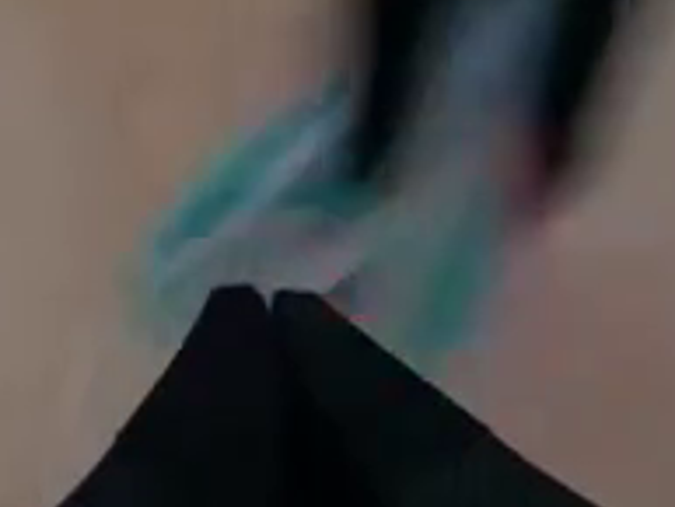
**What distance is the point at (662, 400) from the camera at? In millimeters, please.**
291 mm

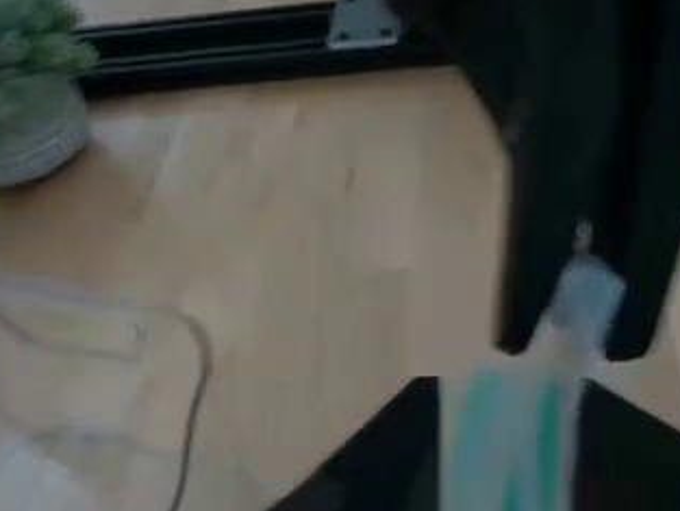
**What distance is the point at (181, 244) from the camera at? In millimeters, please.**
443 mm

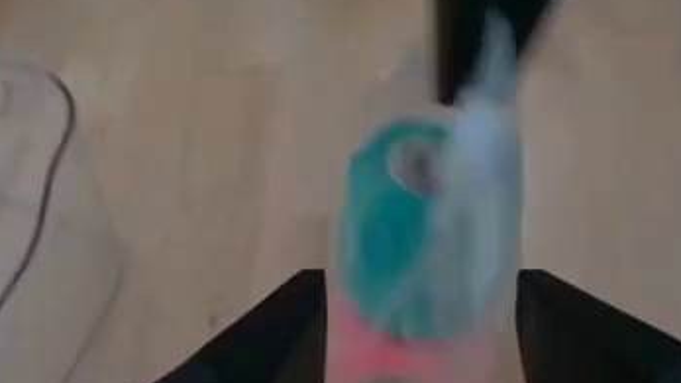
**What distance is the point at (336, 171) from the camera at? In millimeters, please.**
340 mm

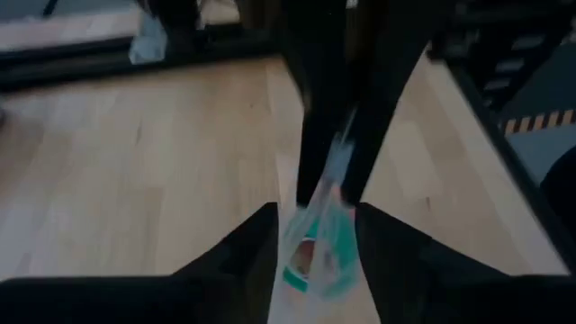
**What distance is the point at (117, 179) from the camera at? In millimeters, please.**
339 mm

